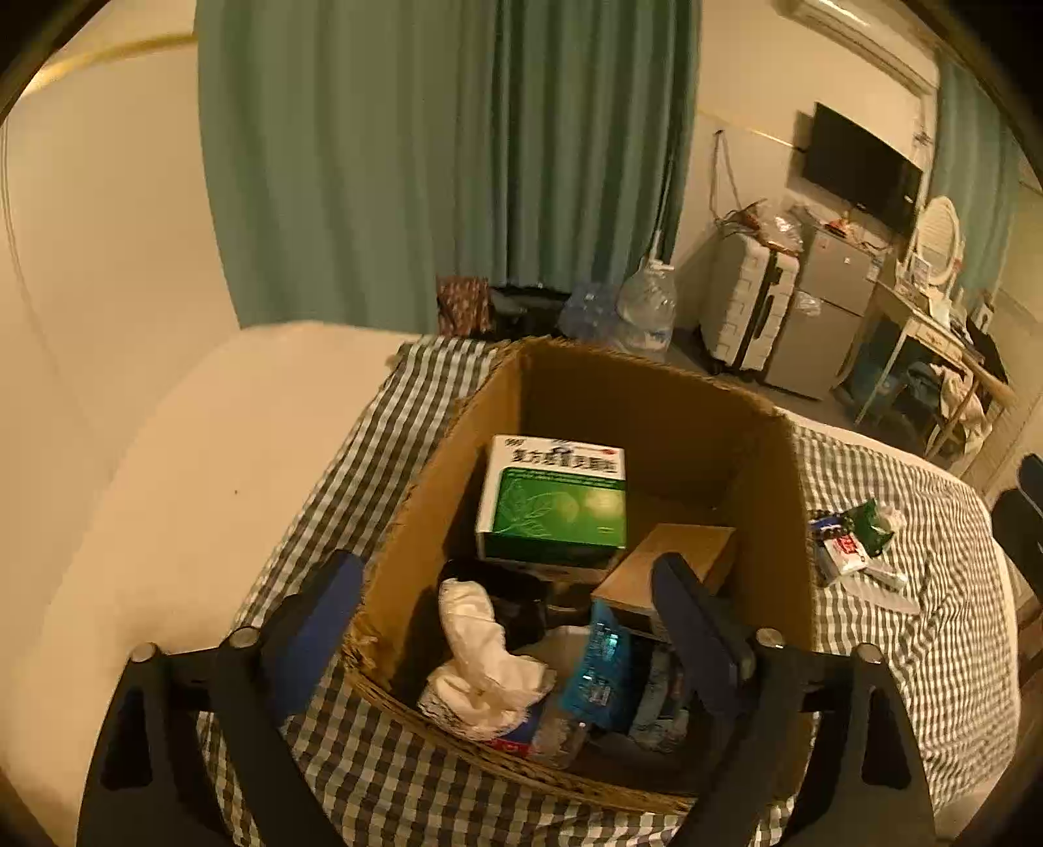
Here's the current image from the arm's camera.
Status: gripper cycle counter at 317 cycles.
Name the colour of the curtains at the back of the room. Teal green
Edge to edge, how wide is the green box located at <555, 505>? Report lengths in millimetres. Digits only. 92
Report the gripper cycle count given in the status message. The gripper cycle count is 317 cycles.
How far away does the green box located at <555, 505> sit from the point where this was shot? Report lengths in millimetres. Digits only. 243
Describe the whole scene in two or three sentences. An open box holding a medicine carton, a crumpled white cloth and various packets sits on a checkered cloth, with two dark gripper fingers reaching in from the bottom of the view. Behind it are long curtains and large clear plastic bottles. On the right side of the room are a suitcase, a small fridge, a wall-mounted screen and a dressing table with an oval mirror.
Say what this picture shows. The picture shows a gripper over an open box of assorted household items in a lived-in room.
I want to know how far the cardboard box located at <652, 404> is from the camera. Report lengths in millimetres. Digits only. 300
